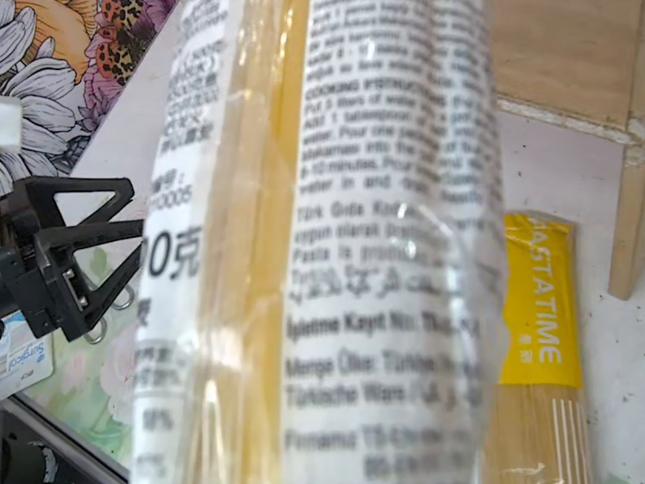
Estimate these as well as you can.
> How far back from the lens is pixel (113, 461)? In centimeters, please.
Estimated at 58.8 cm.
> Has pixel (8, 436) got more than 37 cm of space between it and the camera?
Yep.
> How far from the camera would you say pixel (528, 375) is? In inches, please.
About 17.8 in.
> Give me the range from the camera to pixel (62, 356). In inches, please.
Around 26.4 in.
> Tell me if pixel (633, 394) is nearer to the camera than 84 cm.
Yep.
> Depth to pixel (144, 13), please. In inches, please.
I'd say 37.7 in.
